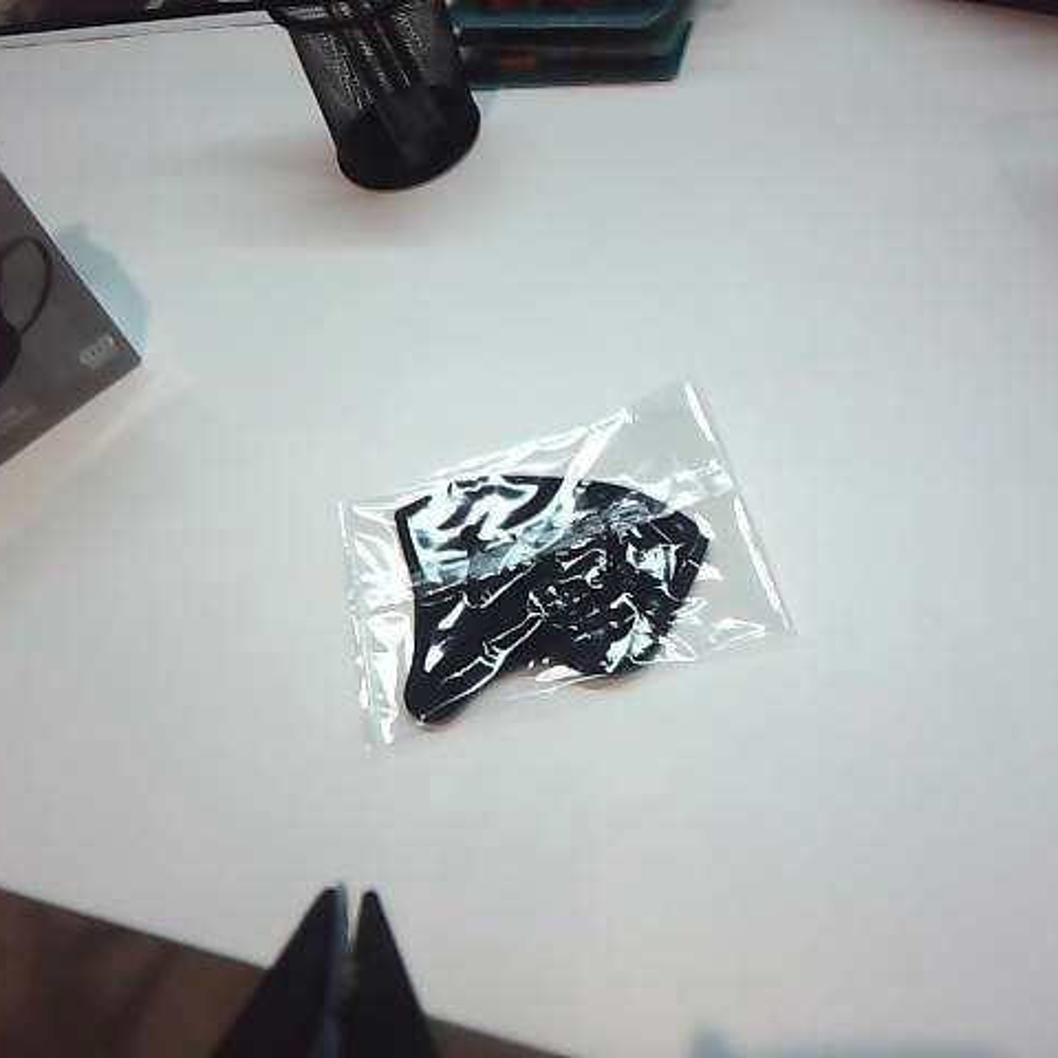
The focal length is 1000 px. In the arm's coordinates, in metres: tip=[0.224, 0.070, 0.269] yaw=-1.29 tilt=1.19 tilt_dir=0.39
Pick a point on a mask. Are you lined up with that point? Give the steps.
Mask: at (552, 583)
Where the gripper would land if lowered vertically: below the picture
Gap right in the picture ≈ -0.016 m
Gap up in the picture ≈ 0.186 m
Picture right, in the arm's axes = (cos(yaw), sin(yaw)) = (cos(-1.29), sin(-1.29)) = (0.277, -0.961)
Picture up, in the arm's axes = (-sin(yaw), cos(yaw)) = (0.961, 0.277)
Move = gap right × picture right + gap up × picture up = -0.016 × (0.277, -0.961) + 0.186 × (0.961, 0.277) = (0.174, 0.067) m
Goal = tip + move = (0.224, 0.070) + (0.174, 0.067) = (0.398, 0.137) m
Distance to move = √(0.174² + 0.067²) = 0.186 m
Lined up (within 0.02 m)? 0.186 ≥ 0.02, so no
